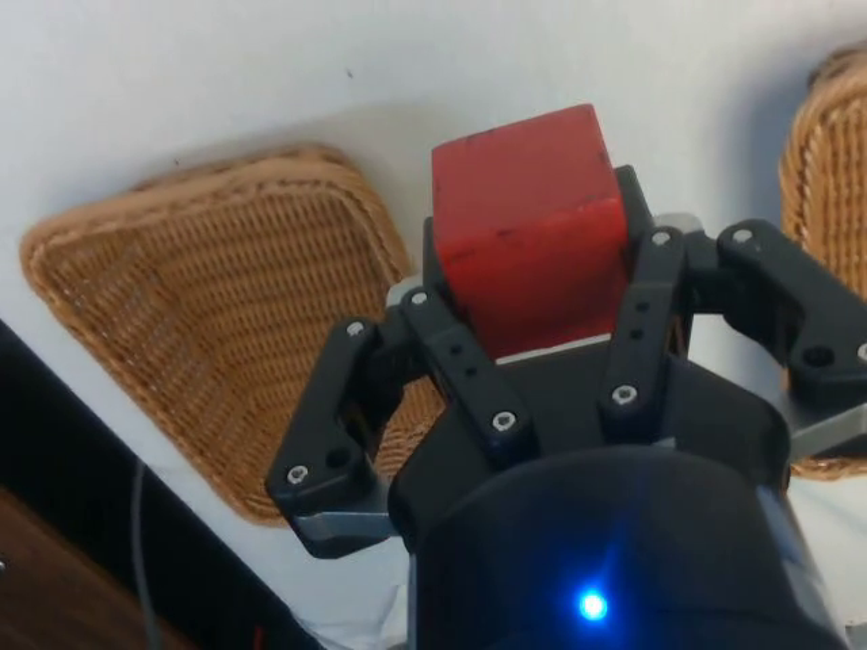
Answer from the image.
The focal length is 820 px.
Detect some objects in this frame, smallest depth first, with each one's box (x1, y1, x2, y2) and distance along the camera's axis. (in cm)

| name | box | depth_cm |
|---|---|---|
| brown wicker basket | [780, 42, 867, 479] | 41.5 |
| brown wicker basket | [20, 145, 442, 524] | 51.2 |

